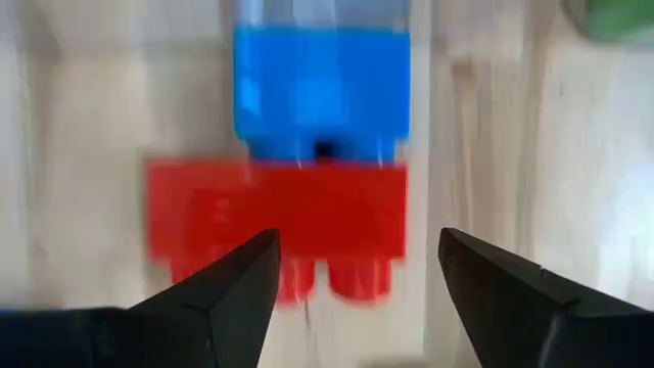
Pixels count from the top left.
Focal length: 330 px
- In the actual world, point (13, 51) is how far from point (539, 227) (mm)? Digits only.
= 257
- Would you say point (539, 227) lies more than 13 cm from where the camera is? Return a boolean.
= True
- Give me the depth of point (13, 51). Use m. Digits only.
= 0.145
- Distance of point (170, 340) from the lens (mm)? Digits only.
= 47
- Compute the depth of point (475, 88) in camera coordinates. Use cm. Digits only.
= 15.9
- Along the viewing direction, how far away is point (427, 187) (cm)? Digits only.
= 16.1
